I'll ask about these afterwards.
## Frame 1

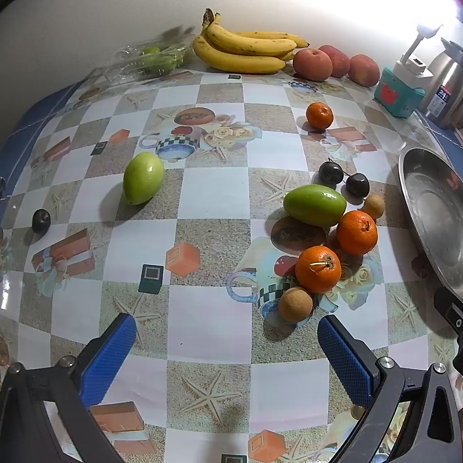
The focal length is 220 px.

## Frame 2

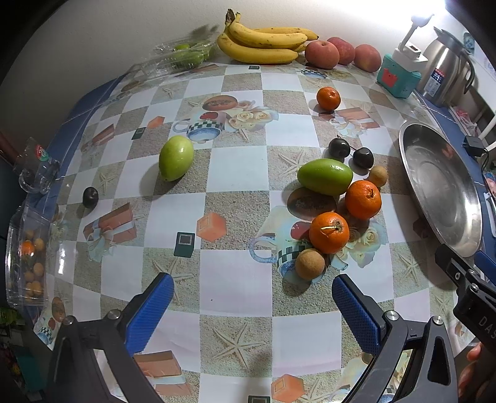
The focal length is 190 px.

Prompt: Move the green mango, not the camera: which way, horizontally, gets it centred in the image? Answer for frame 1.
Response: left

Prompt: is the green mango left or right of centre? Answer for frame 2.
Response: right

